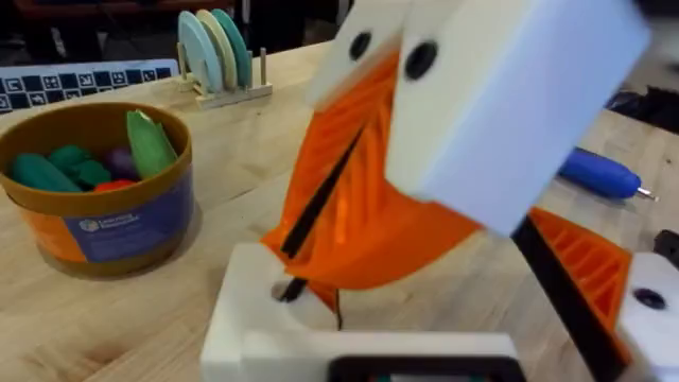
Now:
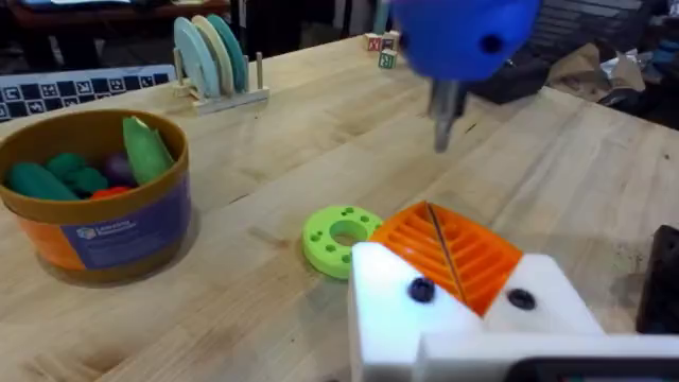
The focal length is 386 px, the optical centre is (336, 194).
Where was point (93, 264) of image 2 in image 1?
[95, 257]
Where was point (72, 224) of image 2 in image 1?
[75, 216]
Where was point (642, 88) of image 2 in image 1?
[645, 92]
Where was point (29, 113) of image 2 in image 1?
[30, 104]
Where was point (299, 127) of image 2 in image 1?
[302, 124]
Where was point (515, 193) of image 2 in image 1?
hidden
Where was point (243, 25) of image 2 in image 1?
[247, 21]
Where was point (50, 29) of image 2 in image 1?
[52, 20]
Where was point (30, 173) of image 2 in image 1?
[33, 164]
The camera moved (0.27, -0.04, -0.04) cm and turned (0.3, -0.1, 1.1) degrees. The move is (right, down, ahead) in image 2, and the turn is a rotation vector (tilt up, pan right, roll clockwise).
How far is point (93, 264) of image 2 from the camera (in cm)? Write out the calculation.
Same point in image 1: (95, 257)
Lens distortion: small
Corrected for the turn = (95, 257) rotated by (-0.3, 0.1, -1.1) degrees = (97, 264)
Parallax in x = 97 - 93 = 4 px, too small to triangulate
Estimated depth ≈ 30.1 cm
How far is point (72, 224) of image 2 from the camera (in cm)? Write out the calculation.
Same point in image 1: (75, 216)
Lens distortion: small
Corrected for the turn = (75, 216) rotated by (-0.3, 0.1, -1.1) degrees = (76, 223)
Parallax in x = 76 - 72 = 4 px, too small to triangulate
Estimated depth ≈ 27.1 cm
